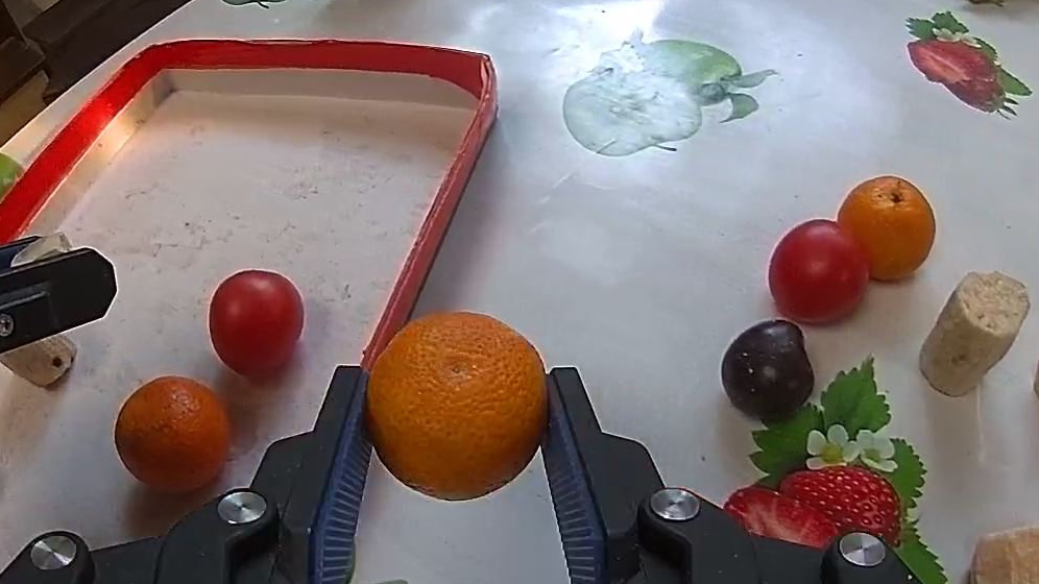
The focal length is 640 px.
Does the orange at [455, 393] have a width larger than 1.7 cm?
Yes.
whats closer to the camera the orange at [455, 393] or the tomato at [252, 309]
the orange
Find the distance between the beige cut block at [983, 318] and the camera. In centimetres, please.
Roughly 13.3 cm.
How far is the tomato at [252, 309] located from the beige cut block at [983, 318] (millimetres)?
About 218 mm, straight-line.
